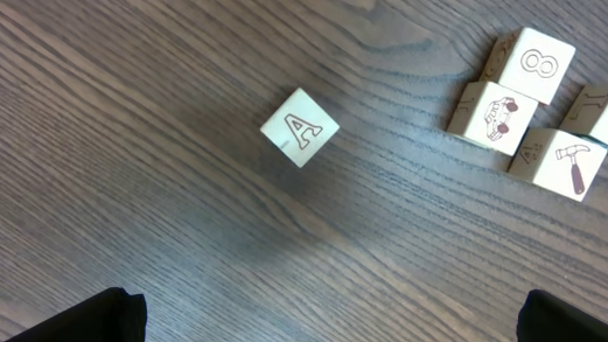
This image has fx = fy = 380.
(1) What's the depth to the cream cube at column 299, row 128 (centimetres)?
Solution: Roughly 19.3cm from the viewpoint.
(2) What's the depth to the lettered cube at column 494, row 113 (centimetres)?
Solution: Roughly 19.2cm from the viewpoint.
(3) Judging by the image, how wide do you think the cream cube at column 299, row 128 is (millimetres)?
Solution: It measures about 29mm.
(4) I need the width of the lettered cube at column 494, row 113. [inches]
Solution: Maybe 1.4in.
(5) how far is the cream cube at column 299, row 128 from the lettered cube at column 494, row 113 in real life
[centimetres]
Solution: That's roughly 10.0cm.
